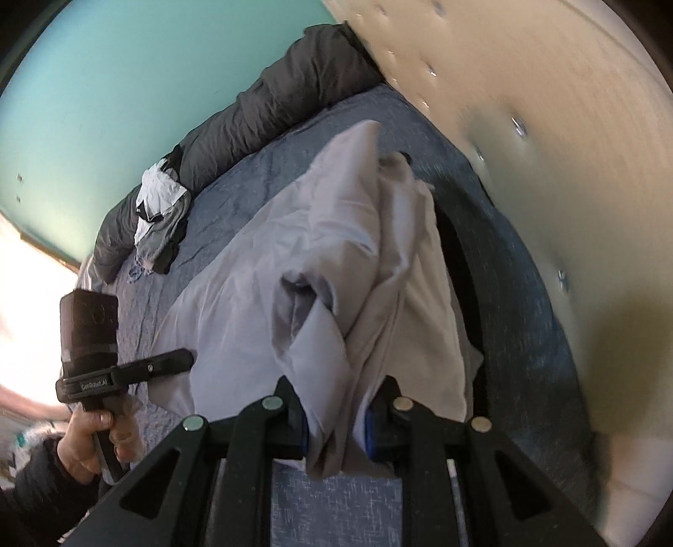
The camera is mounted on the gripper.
quick check: the blue-grey textured bedspread at column 252, row 202 or the spot at column 549, row 364 closer to cam?
[A] the spot at column 549, row 364
[B] the blue-grey textured bedspread at column 252, row 202
A
If I'm looking through this camera, how far away is the dark grey rolled duvet at column 261, row 113?
[A] 52.3 inches
[B] 23.9 inches
B
Is the spot at column 252, row 176 more than 20 inches from where the picture was taken?
[A] Yes
[B] No
A
What's the depth of the spot at column 170, row 271 in this frame?
[A] 27.1 inches
[B] 41.9 inches
A
How far back from the lens is the spot at column 496, row 142?
[A] 7.4 inches
[B] 15.3 inches
A
The blue-grey textured bedspread at column 252, row 202 is how far from the dark grey rolled duvet at column 261, row 113?
[A] 6.2 inches
[B] 11.6 inches
B
